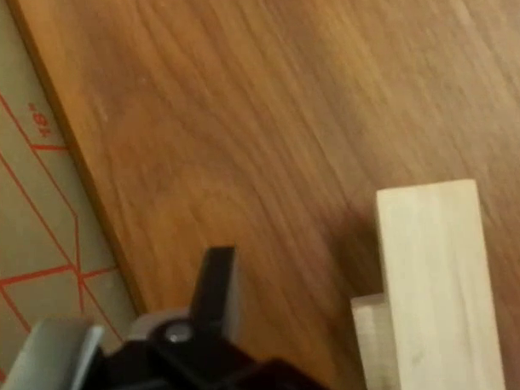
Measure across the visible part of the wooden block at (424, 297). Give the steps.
True size ≈ 3.0 cm
Opposite edges: (388, 303), (490, 289)
Apparent size = sqrt((490 - 388)^2 + (303 - 289)^2) = 103 px
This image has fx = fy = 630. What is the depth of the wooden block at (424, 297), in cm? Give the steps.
Distance = focal length * true size / apparent size = 630 * 3.0 / 103 = 18.3 cm
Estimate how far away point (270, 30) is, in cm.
23.5
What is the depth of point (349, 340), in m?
0.225
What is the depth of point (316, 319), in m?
0.227
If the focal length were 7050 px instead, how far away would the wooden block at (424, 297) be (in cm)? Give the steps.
Distance = focal length * true size / apparent size = 7050 * 3.0 / 103 = 205.3 cm
